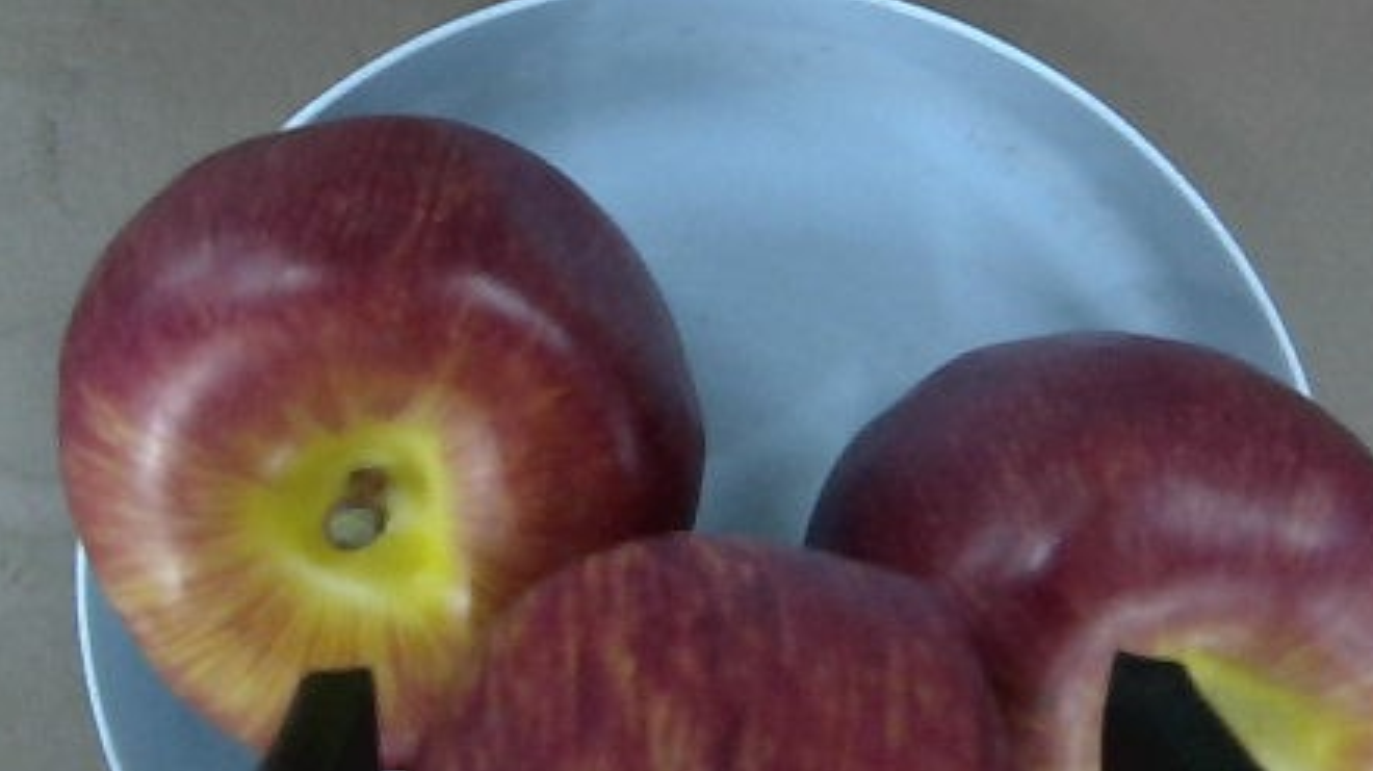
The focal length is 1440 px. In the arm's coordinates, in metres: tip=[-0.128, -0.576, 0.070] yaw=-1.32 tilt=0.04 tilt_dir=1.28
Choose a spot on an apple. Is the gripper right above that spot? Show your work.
Apple: at (697, 744)
Where the gripper would land: (720, 546)
Offset right in the picture: about -0.005 m
Offset up in the picture: about 0.018 m (measured in the arm's xy plane; from this camera angle, the point appears below the landing spot)
Picture right, in the arm's axes = (cos(yaw), sin(yaw)) = (cos(-1.32), sin(-1.32)) = (0.248, -0.969)
Picture up, in the arm's axes = (-sin(yaw), cos(yaw)) = (0.969, 0.248)
Move = offset right * picture right + offset up * picture up = -0.005 * (0.248, -0.969) + 0.018 * (0.969, 0.248) = (0.016, 0.009) m
Goal = tip + move = (-0.128, -0.576) + (0.016, 0.009) = (-0.112, -0.567) m
Length of the move = sqrt(0.016^2 + 0.009^2) = 0.018 m
Lined up (within 0.02 m)? 0.018 < 0.02, so yes
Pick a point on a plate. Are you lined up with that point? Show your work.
Plate: at (872, 151)
Where the gripper would land: (720, 546)
Offset right in the picture: about 0.023 m
Offset up in the picture: about 0.061 m
Picture right, in the arm's axes = (cos(yaw), sin(yaw)) = (cos(-1.32), sin(-1.32)) = (0.248, -0.969)
Picture up, in the arm's axes = (-sin(yaw), cos(yaw)) = (0.969, 0.248)
Move = offset right * picture right + offset up * picture up = 0.023 * (0.248, -0.969) + 0.061 * (0.969, 0.248) = (0.065, -0.007) m
Goal = tip + move = (-0.128, -0.576) + (0.065, -0.007) = (-0.063, -0.583) m
Length of the move = sqrt(0.065^2 + (-0.007)^2) = 0.065 m
Lined up (within 0.02 m)? 0.065 >= 0.02, so no
